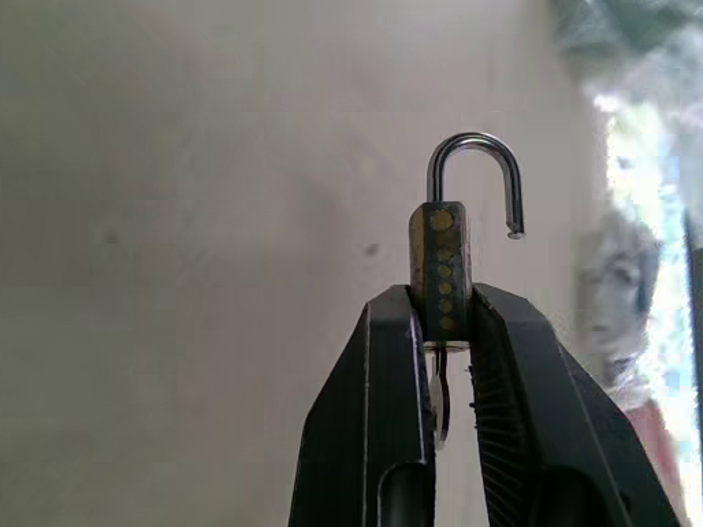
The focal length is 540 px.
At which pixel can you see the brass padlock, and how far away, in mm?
(439, 267), 95 mm

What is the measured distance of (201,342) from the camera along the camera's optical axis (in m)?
0.100

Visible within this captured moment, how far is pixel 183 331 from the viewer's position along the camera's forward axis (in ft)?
0.320

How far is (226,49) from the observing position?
115 mm

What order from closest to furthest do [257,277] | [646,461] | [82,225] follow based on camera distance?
[646,461], [82,225], [257,277]

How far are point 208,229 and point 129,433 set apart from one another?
1.56 inches

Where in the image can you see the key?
[439, 379]

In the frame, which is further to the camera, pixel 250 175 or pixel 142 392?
pixel 250 175

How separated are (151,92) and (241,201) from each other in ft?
0.091

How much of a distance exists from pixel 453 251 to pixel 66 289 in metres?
0.064

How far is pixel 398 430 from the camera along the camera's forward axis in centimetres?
6.4

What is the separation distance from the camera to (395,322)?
0.086m

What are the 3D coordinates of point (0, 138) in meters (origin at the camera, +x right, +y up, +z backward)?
(-0.050, 0.018, -0.075)

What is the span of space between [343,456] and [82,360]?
47 millimetres

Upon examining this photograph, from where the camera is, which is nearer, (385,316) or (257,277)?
(385,316)

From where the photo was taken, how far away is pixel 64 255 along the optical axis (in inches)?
3.20

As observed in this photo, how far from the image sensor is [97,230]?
8.6 centimetres

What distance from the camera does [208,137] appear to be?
4.24 inches

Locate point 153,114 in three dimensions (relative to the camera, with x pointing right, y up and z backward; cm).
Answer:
(-3.6, 2.7, -9.7)
